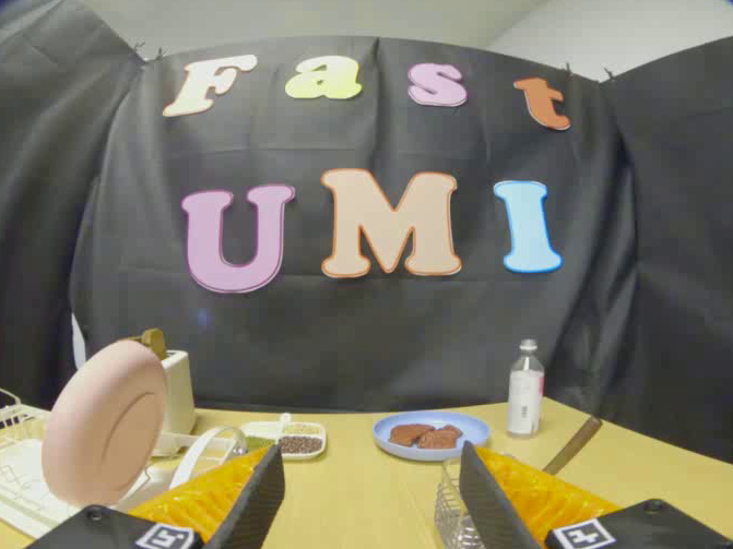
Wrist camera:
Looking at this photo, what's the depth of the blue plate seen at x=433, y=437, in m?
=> 0.552 metres.
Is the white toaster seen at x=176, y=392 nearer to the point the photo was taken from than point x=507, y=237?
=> Yep.
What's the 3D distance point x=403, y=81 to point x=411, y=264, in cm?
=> 72.1 centimetres.
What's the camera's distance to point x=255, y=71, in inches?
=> 39.1 inches.
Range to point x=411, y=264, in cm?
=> 95.9 centimetres.
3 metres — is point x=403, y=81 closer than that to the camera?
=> Yep.
